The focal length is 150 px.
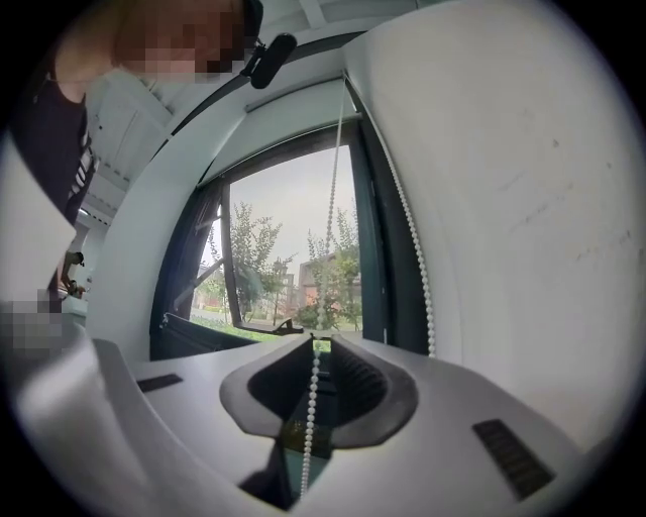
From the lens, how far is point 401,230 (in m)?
0.201

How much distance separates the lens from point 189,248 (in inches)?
19.12

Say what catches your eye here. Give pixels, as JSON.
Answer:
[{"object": "chain", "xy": [328, 232]}, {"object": "glass", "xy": [293, 263]}]

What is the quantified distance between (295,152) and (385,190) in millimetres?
497

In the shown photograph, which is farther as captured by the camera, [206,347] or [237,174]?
[237,174]

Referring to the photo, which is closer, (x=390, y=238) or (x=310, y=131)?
(x=390, y=238)

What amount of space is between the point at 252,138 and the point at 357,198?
578mm

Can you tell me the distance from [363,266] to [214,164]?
84.2 cm

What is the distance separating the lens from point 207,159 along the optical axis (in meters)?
0.567

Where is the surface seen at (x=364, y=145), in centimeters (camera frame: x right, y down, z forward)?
(10.4, -29.2, 33.0)

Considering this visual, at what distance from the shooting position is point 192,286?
0.504 metres

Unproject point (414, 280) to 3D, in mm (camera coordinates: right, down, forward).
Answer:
(113, 26, 174)

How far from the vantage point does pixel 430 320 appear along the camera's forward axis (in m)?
0.149

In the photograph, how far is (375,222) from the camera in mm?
256

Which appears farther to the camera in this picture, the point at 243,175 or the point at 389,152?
the point at 243,175

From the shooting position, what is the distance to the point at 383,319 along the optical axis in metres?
0.201

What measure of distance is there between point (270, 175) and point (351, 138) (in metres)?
0.387

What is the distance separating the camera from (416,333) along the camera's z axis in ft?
0.499
